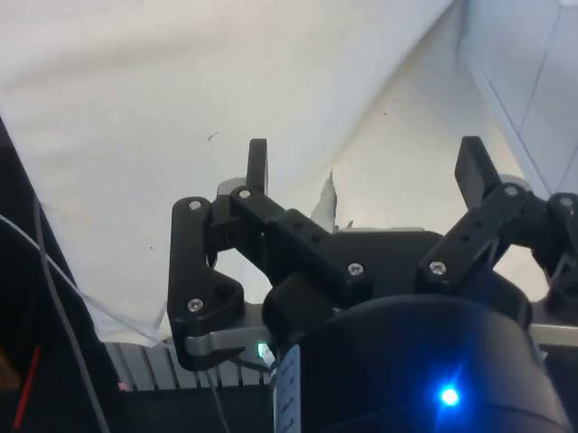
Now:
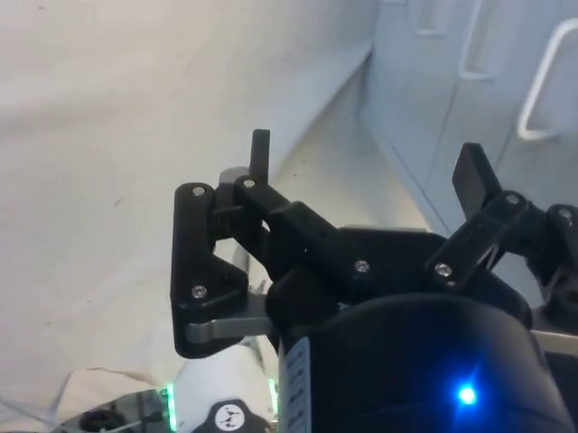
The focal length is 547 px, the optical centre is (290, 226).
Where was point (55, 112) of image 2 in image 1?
[151, 48]
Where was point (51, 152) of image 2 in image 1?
[148, 87]
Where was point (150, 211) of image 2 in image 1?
[240, 147]
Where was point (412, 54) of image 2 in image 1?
out of view
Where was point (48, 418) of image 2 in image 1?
[152, 334]
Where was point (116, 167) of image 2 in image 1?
[208, 103]
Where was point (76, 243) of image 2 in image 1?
[173, 175]
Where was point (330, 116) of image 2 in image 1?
[426, 50]
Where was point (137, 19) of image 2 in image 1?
out of view
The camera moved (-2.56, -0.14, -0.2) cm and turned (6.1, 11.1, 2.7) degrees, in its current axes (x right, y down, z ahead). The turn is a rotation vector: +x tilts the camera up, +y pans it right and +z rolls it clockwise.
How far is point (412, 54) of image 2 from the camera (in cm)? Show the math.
In image 1: out of view, so can't triangulate
Depth ≈ 47.3 cm
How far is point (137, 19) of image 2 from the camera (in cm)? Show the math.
In image 1: out of view, so can't triangulate
Depth ≈ 49.8 cm
